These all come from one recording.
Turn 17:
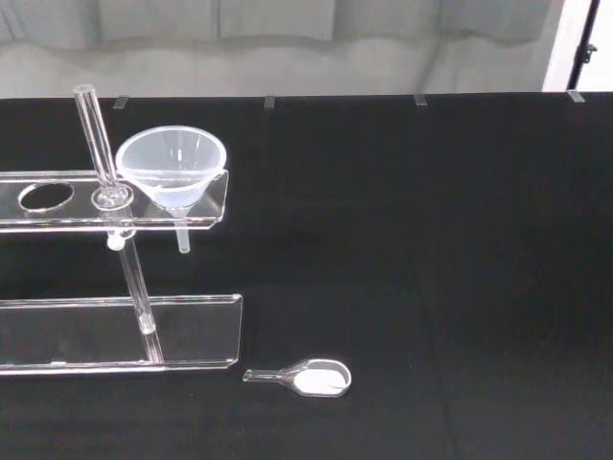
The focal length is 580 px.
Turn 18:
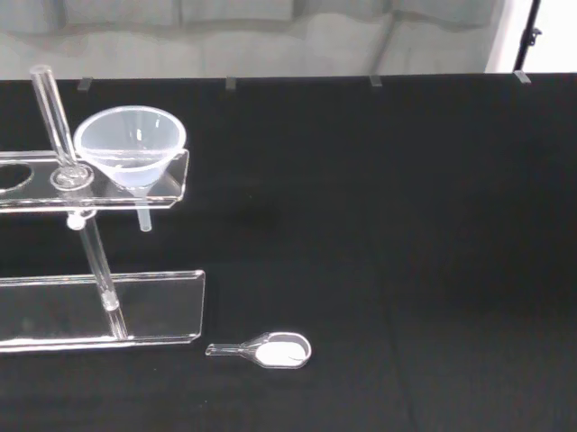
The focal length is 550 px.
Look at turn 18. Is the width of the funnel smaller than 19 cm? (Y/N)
Y
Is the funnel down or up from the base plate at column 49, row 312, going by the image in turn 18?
up
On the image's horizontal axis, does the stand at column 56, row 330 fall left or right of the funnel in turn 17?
left
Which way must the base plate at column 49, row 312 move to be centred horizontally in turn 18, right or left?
right
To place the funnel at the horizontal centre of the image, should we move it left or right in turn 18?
right
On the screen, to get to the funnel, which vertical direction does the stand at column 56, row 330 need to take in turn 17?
up
